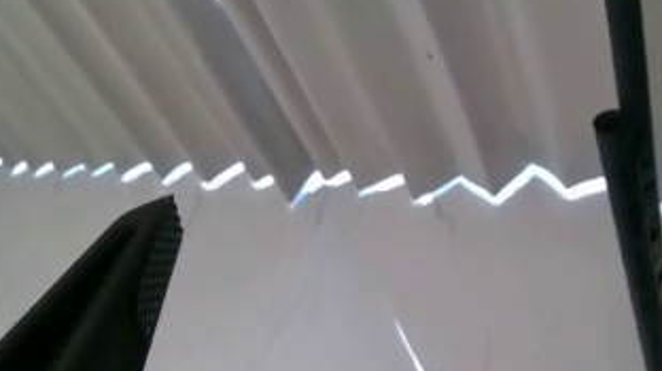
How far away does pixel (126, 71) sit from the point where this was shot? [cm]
173.4

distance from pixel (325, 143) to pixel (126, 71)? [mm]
517

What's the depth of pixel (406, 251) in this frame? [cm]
142.7

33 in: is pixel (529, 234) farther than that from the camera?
yes

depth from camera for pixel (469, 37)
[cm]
122.5

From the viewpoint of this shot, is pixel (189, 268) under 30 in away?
no

